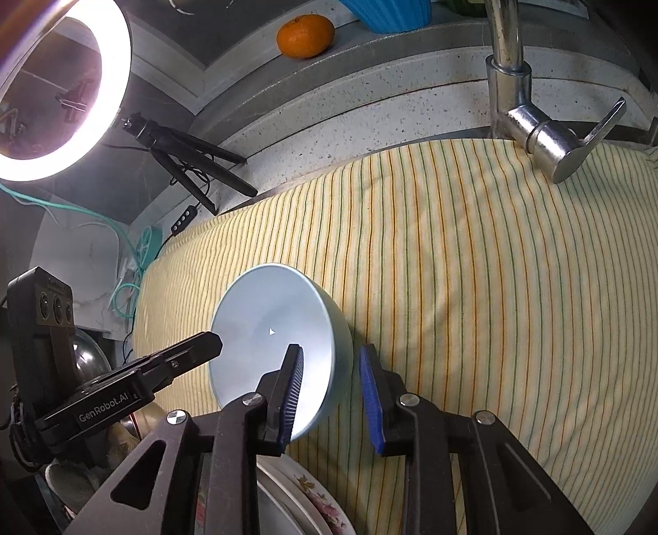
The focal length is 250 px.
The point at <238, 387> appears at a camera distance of 0.16m.
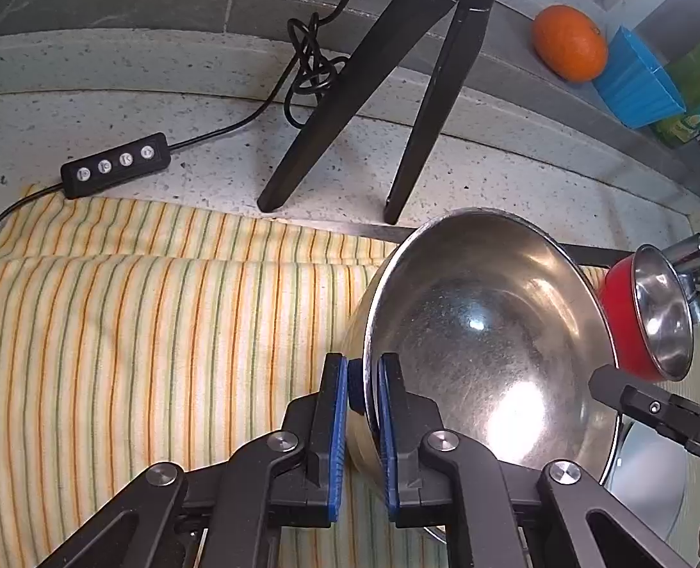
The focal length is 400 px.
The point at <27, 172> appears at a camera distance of 0.18m.
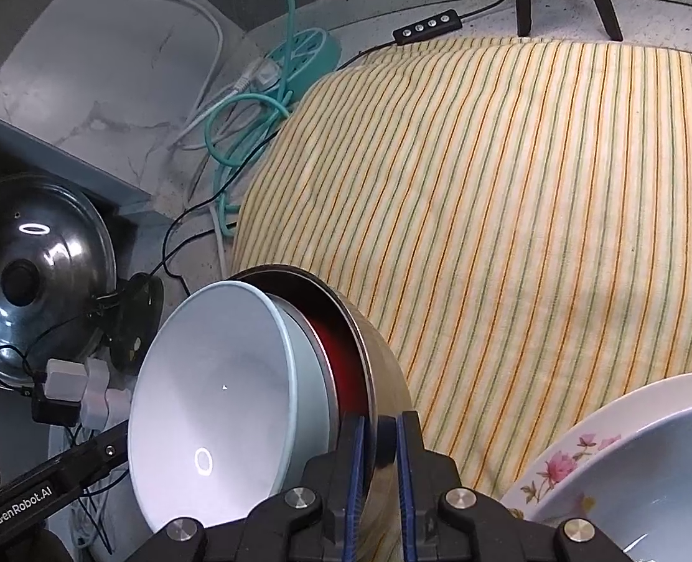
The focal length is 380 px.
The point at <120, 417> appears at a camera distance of 0.40m.
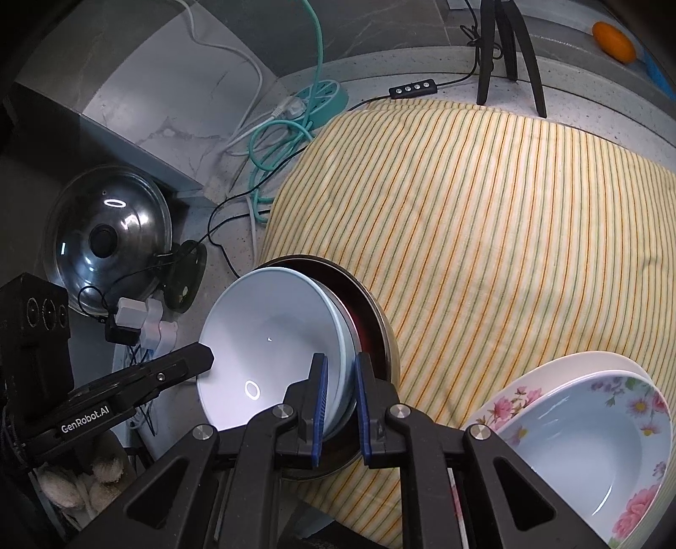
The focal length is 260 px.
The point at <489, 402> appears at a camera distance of 0.13m.
